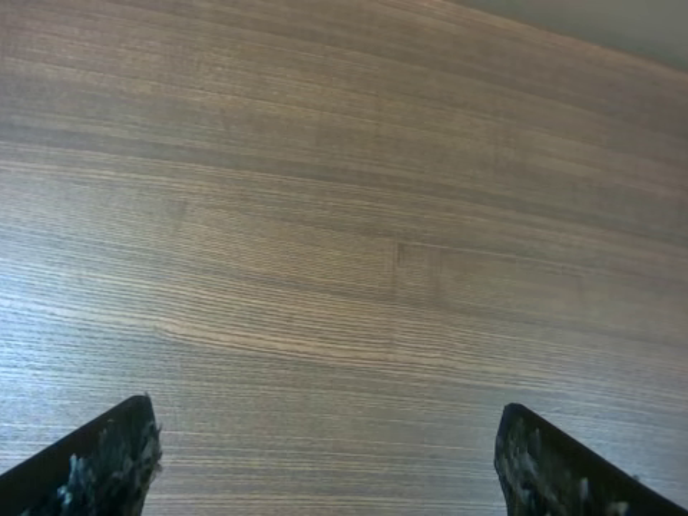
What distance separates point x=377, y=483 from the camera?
12.1 in.
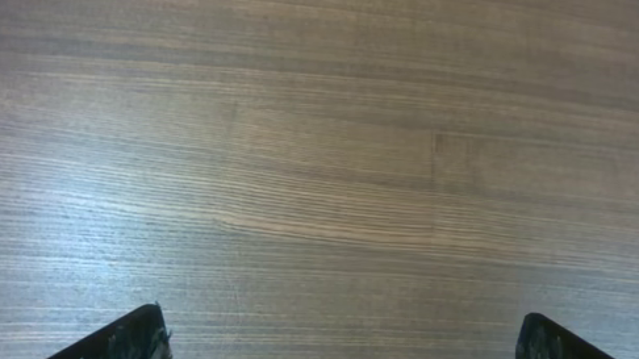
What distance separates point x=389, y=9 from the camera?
15.2 in.
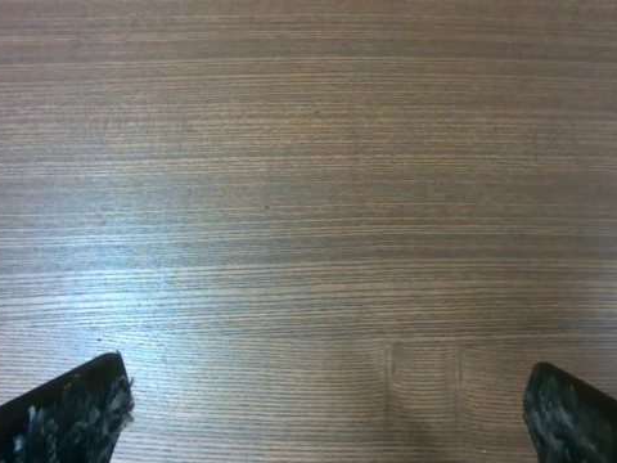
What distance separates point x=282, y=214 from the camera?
9.8 in.
